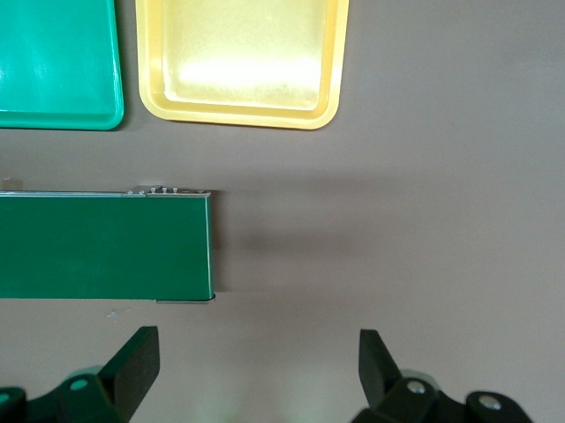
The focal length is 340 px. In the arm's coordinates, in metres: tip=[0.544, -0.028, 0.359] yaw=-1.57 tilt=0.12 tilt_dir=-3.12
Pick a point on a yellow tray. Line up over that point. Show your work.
Yellow tray: at (236, 62)
Going straight down, the gripper lands at: (274, 197)
Offset right in the image ≈ -0.048 m
Offset up in the image ≈ 0.191 m
Image right, in the arm's axes = (cos(yaw), sin(yaw)) = (cos(-1.57), sin(-1.57)) = (0.001, -1.000)
Image up, in the arm's axes = (-sin(yaw), cos(yaw)) = (1.000, 0.001)
Move = offset right × image right + offset up × image up = -0.048 × (0.001, -1.000) + 0.191 × (1.000, 0.001) = (0.191, 0.048) m
New position = tip + move = (0.544, -0.028) + (0.191, 0.048) = (0.735, 0.020) m
Length of the move = √(0.191² + 0.048²) = 0.197 m
Lined up before moving (within 0.02 m)? 0.197 ≥ 0.02, so no
